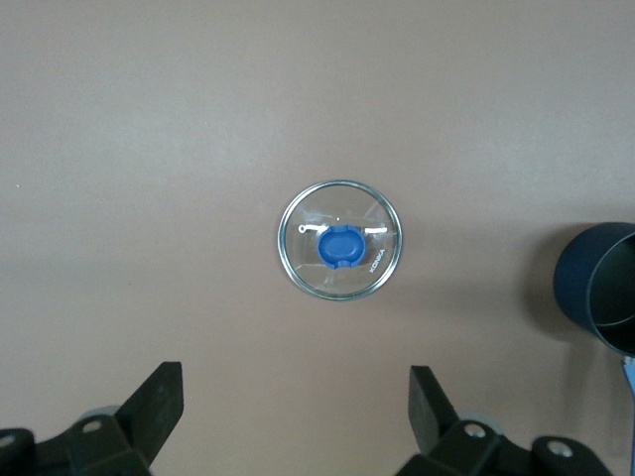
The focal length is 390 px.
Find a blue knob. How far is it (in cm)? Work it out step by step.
Pixel: (340, 243)
Edges: (317, 246), (365, 246)
Span in pixels = 365 - 317 = 48 px
Actual span ≈ 6.1 cm
Depth = focal length × actual span / span in pixels = 390 × 6.1 / 48 = 49.6 cm
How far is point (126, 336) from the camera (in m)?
0.577
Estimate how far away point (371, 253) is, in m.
0.548
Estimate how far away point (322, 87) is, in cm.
51.7
